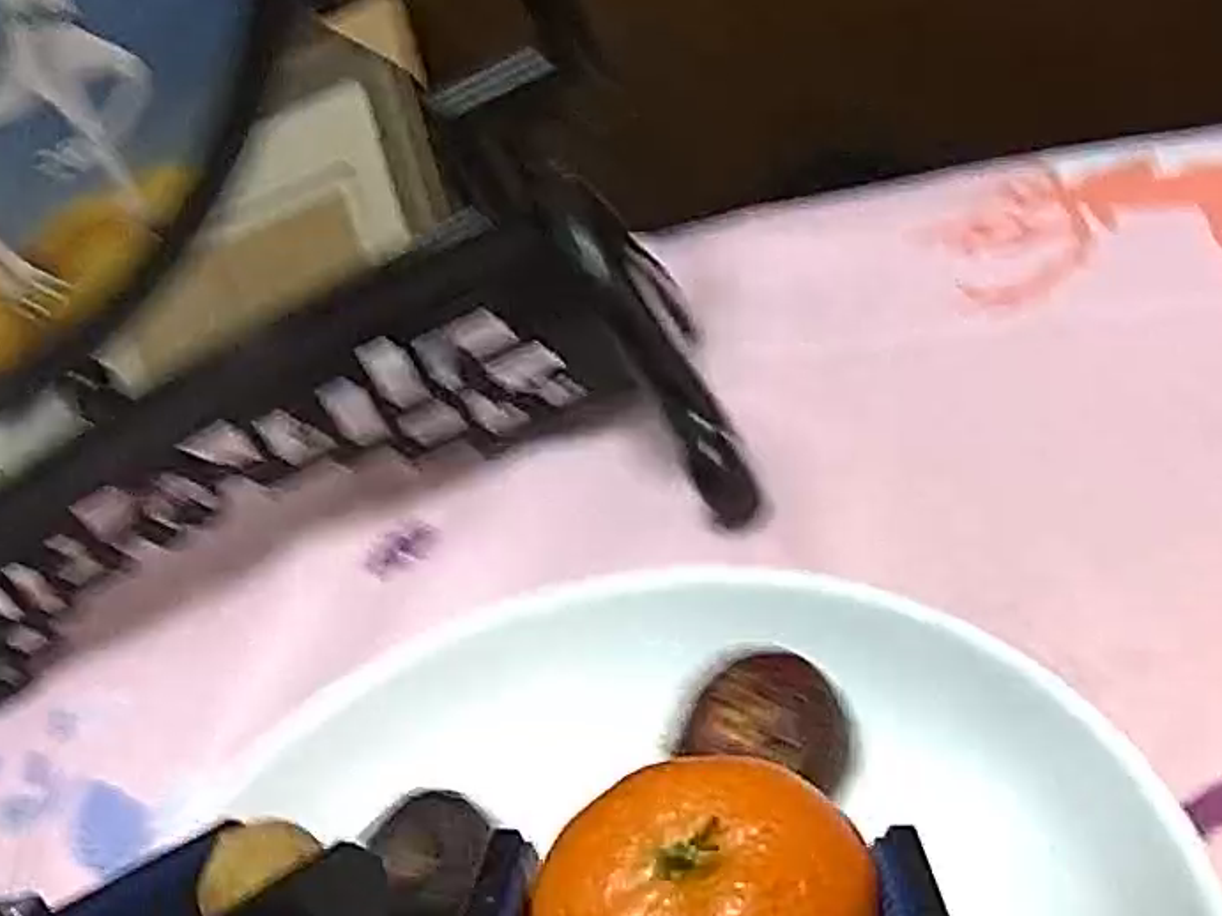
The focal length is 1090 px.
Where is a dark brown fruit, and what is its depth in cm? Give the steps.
Position in the image: (771, 702)
Opposite edges: (697, 693), (849, 734)
Apparent size = √((849 - 697)² + (734 - 693)²) = 157 px
Actual size ≈ 3.4 cm
Depth = focal length · actual size / apparent size = 1090 · 3.4 / 157 = 23.6 cm
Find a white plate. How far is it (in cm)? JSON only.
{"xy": [1056, 839], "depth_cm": 19.4}
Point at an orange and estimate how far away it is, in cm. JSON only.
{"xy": [702, 911], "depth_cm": 10.2}
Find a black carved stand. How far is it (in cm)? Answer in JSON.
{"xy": [526, 320], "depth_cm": 35.8}
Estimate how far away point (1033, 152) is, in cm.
91.4
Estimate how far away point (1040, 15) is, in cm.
82.9
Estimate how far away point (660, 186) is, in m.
1.030
